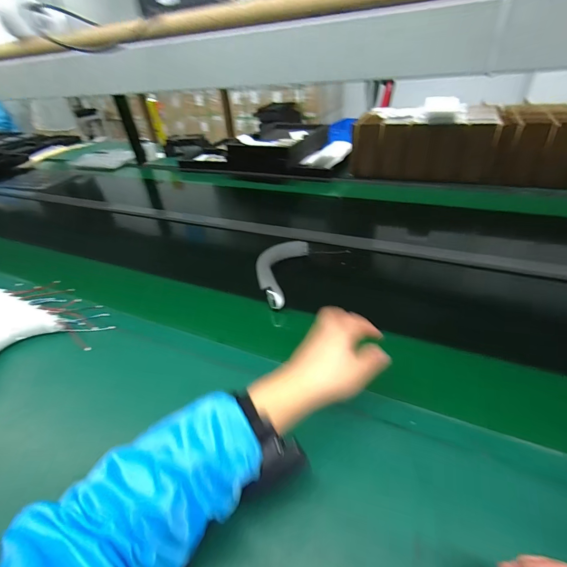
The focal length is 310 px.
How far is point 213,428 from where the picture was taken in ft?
0.98

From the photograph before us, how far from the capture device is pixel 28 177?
78.63 inches

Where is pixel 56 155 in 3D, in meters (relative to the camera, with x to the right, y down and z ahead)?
(-1.433, -0.809, 1.964)

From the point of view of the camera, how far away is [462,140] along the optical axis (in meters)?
1.01

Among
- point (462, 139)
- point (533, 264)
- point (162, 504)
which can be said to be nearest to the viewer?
point (162, 504)

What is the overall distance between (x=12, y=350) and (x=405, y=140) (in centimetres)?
122.4

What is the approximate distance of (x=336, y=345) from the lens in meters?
0.38

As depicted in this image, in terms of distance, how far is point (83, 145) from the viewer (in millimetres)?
2097

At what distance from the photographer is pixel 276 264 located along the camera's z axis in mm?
800

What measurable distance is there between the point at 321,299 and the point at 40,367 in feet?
2.00

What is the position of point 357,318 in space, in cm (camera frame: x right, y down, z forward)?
(9.8, 4.7, 41.2)

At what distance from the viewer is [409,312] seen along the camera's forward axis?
0.77 meters

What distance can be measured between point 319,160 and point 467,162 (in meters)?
0.54

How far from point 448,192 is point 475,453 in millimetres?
992

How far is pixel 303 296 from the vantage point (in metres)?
0.84

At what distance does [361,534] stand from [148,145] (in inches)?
68.46

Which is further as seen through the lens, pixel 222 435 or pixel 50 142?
pixel 50 142

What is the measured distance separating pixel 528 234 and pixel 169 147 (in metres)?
1.74

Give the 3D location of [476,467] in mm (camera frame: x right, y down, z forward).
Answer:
(233, 222, 375)

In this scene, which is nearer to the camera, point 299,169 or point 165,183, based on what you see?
point 299,169

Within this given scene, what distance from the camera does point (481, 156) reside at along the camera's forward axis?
1.01m

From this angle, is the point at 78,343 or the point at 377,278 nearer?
the point at 78,343

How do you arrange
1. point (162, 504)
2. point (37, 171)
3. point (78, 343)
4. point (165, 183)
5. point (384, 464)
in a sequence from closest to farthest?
1. point (162, 504)
2. point (384, 464)
3. point (78, 343)
4. point (165, 183)
5. point (37, 171)
